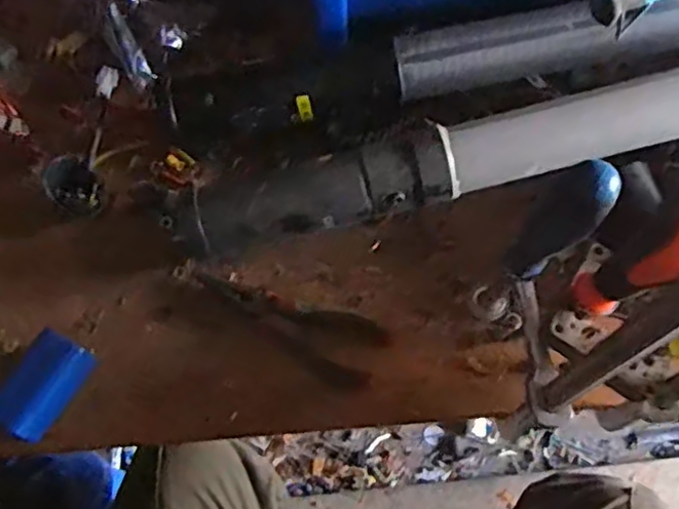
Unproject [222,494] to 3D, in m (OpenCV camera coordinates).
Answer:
(-0.115, 0.235, 0.632)

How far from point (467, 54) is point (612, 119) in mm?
116

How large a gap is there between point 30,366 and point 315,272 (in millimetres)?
211

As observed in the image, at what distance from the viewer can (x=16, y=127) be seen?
51.6cm

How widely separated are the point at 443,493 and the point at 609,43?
32.95 inches

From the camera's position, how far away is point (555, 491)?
2.245 ft

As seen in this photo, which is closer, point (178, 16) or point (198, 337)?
point (198, 337)

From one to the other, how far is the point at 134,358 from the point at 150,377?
0.020 meters

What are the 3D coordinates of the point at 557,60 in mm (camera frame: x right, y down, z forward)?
(166, -147, 506)

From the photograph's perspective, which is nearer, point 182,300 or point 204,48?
point 182,300

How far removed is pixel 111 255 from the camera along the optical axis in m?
0.515

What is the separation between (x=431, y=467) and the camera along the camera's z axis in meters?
1.136

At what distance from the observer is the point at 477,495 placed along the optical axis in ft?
3.599

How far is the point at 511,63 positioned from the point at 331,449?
0.824 m

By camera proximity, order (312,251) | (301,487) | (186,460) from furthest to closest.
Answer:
(301,487), (186,460), (312,251)

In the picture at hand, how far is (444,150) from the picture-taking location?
0.461m

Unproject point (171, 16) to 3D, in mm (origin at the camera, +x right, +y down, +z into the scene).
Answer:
(-140, -197, 565)

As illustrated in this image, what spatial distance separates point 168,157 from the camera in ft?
1.763

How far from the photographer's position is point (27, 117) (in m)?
0.567

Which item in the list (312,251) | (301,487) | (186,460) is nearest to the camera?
(312,251)

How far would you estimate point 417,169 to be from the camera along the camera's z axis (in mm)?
457

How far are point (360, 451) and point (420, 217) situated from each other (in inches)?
28.88

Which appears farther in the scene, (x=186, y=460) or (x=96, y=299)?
(x=186, y=460)
